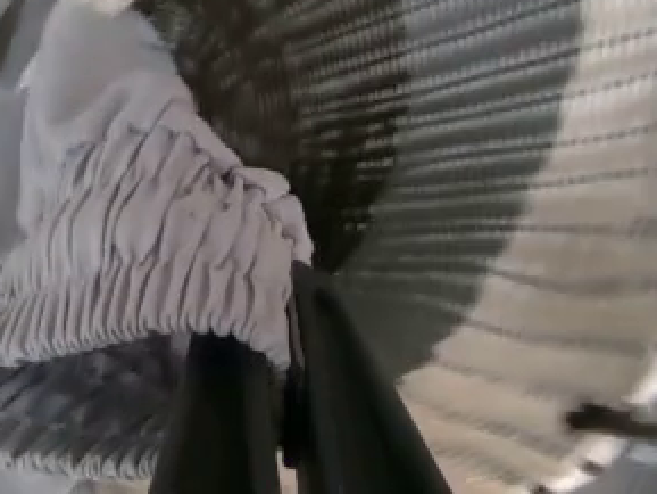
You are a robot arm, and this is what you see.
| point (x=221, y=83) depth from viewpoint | 0.71 meters |
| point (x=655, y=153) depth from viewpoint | 0.46 meters |
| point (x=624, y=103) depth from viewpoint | 0.50 meters |
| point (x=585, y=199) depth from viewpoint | 0.48 meters |
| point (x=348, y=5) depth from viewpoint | 0.66 meters |
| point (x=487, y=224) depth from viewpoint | 0.53 meters |
